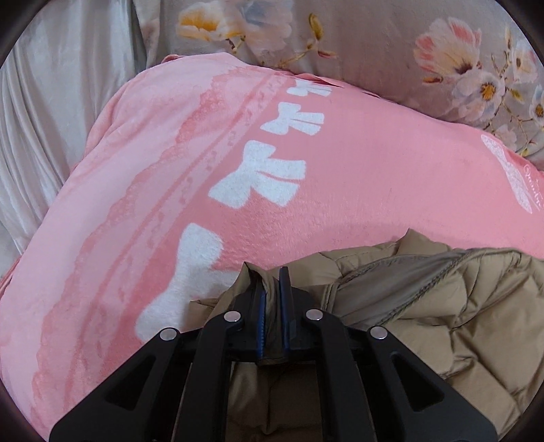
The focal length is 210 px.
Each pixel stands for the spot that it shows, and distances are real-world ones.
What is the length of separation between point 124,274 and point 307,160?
24.3cm

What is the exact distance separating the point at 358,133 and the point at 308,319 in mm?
309

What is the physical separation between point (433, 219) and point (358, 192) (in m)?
0.104

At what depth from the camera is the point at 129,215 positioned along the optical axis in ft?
0.663

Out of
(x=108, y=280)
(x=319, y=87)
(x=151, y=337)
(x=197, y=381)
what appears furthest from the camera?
(x=319, y=87)

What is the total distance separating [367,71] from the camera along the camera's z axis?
36.1 cm

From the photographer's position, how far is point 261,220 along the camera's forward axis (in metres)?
0.195

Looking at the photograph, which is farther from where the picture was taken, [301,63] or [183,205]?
[301,63]

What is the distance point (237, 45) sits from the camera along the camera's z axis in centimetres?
38.5

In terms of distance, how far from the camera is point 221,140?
0.941 ft

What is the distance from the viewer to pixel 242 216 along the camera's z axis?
197mm

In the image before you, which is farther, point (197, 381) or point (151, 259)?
point (151, 259)

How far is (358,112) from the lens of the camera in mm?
333

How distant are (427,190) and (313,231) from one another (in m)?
0.183

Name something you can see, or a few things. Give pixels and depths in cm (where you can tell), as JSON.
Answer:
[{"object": "jacket", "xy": [442, 306], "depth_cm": 9.5}, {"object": "curtain", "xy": [374, 44]}, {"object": "blanket", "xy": [340, 170], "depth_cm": 24.3}]

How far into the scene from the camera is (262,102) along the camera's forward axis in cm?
33.9

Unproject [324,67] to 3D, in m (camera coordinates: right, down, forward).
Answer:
(0.129, -0.372, 0.397)

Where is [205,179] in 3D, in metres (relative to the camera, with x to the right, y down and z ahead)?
(-0.077, -0.049, 0.233)
